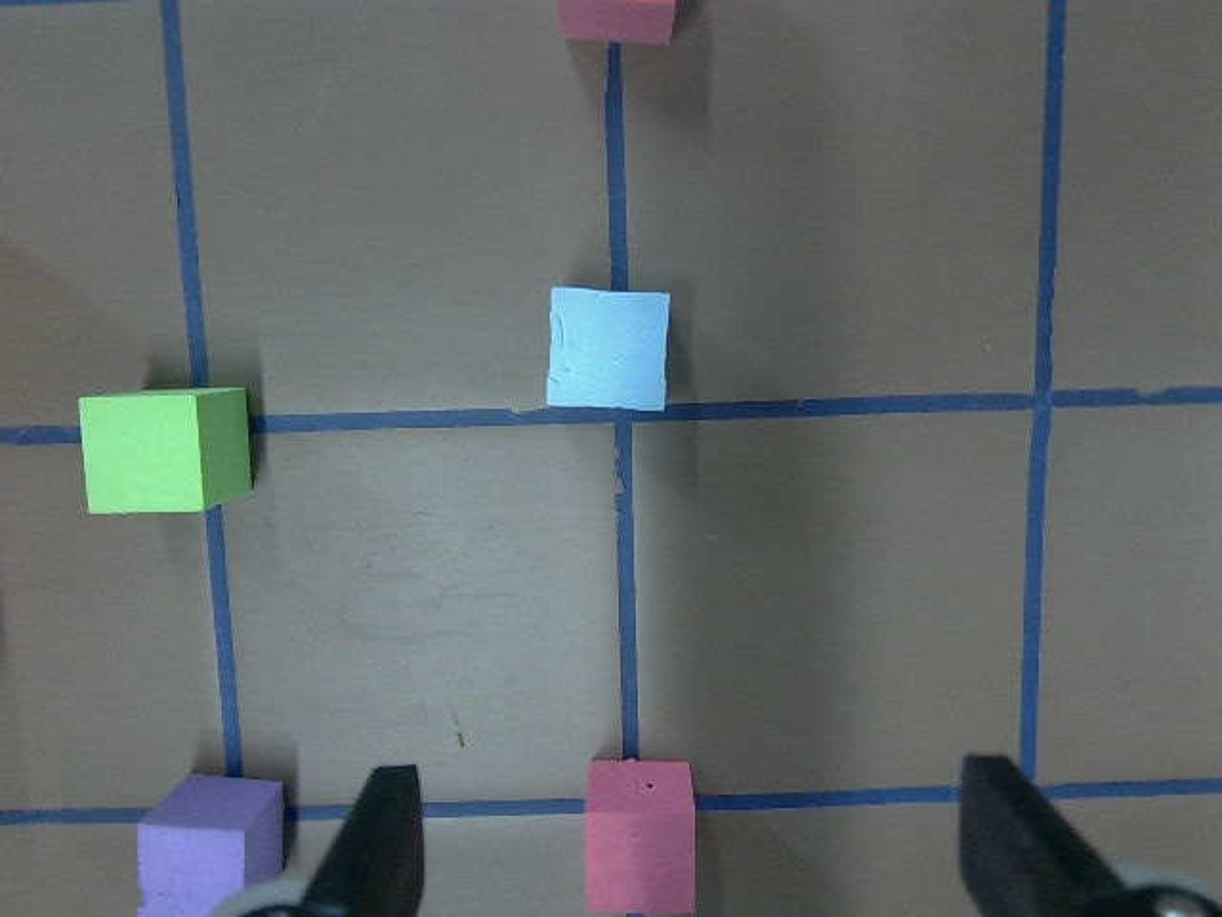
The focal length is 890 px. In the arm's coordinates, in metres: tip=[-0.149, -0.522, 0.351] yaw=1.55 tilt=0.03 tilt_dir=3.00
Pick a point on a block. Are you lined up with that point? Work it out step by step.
Block: pixel (163, 449)
Where the gripper would land: (640, 509)
Error right in the image ≈ -0.244 m
Error up in the image ≈ 0.044 m
Image right, in the arm's axes = (cos(yaw), sin(yaw)) = (cos(1.55), sin(1.55)) = (0.021, 1.000)
Image up, in the arm's axes = (-sin(yaw), cos(yaw)) = (-1.000, 0.021)
Move = error right × image right + error up × image up = -0.244 × (0.021, 1.000) + 0.044 × (-1.000, 0.021) = (-0.049, -0.243) m
New position = tip + move = (-0.149, -0.522) + (-0.049, -0.243) = (-0.198, -0.765) m
Distance to move = √((-0.049)² + (-0.243)²) = 0.248 m
Lined up (within 0.02 m)? 0.248 ≥ 0.02, so no
